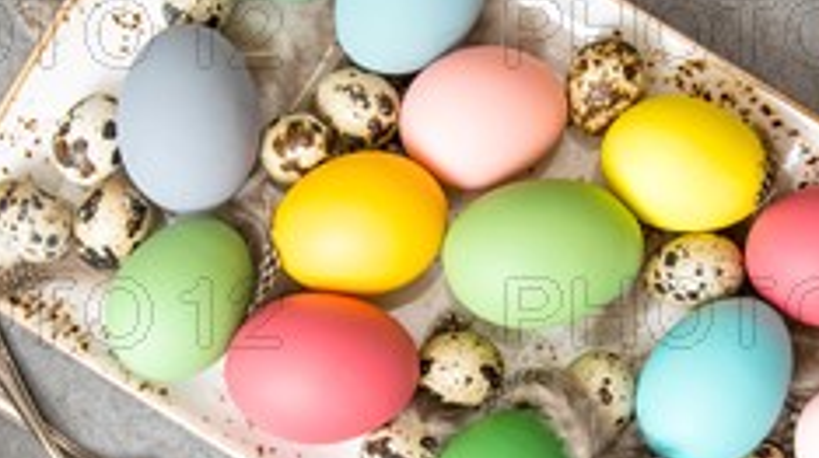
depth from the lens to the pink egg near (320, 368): 76.0 centimetres.
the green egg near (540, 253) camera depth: 75.7 centimetres.
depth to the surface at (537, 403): 79.5 centimetres.
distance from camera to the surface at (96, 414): 83.3 centimetres.
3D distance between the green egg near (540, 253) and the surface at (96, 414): 16.3 centimetres.
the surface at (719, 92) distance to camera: 80.1 centimetres.
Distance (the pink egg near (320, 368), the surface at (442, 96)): 8.8 centimetres.
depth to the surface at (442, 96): 77.4 centimetres.
